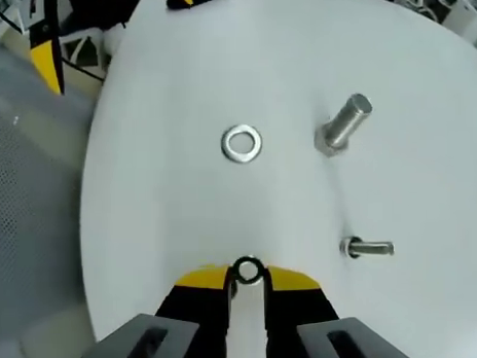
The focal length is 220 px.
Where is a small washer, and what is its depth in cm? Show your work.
Position in the image: (234, 155)
Opposite edges: (221, 144), (261, 144)
Span in pixels = 261 − 221 = 40 px
Physical span ≈ 3.5 cm
Depth = focal length × physical span / span in pixels = 220 × 3.5 / 40 = 19.2 cm
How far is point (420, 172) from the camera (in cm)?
17.6
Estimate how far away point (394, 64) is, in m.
0.223
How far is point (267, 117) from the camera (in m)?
0.196
